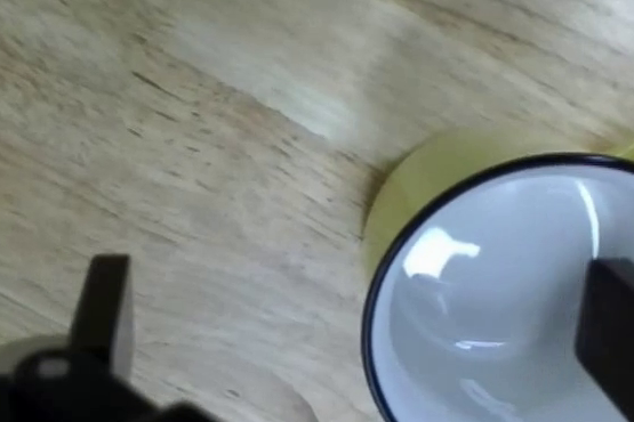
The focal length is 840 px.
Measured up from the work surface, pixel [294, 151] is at 0 millimetres.
